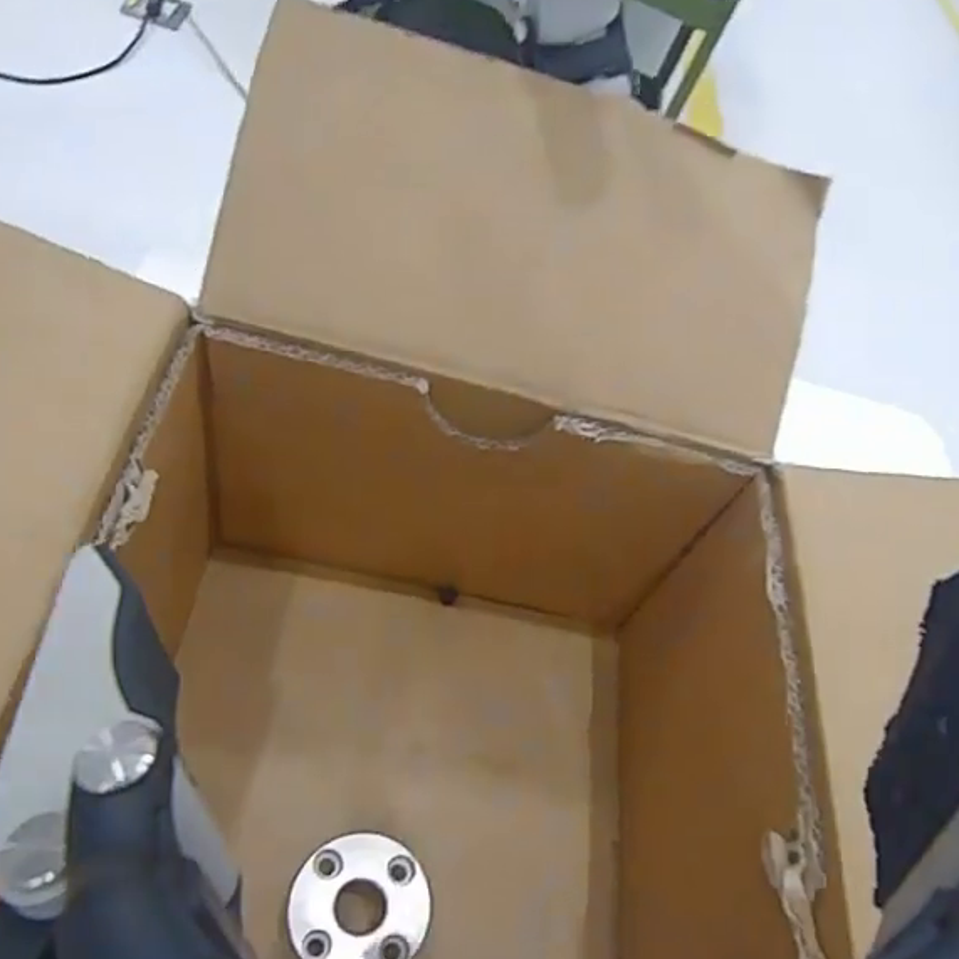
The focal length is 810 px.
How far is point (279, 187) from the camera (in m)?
0.279
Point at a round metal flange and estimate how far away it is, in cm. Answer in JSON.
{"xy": [390, 892], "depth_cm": 32.3}
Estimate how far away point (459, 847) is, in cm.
36.2
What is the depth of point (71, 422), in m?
0.238
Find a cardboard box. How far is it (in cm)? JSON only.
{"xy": [464, 548], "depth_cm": 38.1}
